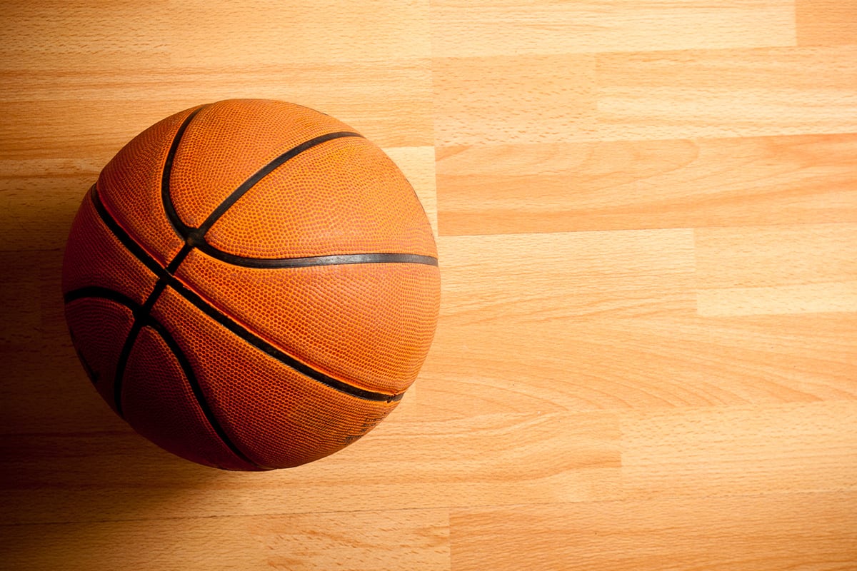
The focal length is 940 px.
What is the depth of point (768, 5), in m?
0.85
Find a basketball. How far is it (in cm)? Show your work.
Pixel: (250, 284)
Endpoints: (68, 243), (433, 325)
Apparent span = √((433 − 68)² + (325 − 243)²) = 374 px
Actual span ≈ 24.0 cm
Distance = focal length × actual span ÷ apparent span = 940 × 24.0 ÷ 374 = 60.3 cm
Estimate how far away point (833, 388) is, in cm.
84.0
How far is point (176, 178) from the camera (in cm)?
59.9
